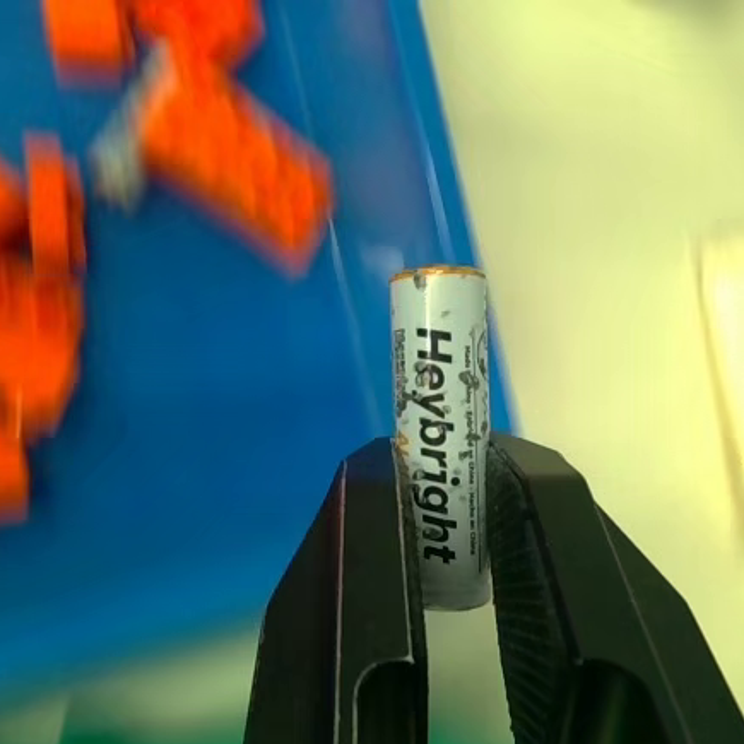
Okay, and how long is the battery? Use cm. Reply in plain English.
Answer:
around 4.4 cm
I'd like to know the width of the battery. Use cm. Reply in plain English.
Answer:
Something like 1.2 cm.
